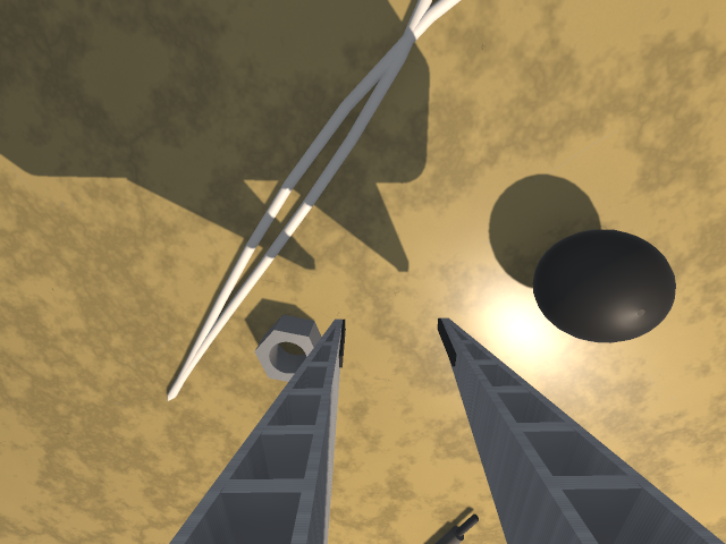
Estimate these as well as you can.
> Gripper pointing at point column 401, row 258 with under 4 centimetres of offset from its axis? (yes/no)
yes
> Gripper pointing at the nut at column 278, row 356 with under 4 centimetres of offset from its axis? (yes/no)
no
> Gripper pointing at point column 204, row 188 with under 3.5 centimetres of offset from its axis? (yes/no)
no
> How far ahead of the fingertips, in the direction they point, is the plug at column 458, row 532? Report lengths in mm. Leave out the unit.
12
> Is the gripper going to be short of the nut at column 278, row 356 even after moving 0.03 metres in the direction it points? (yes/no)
no
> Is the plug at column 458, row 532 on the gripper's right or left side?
right
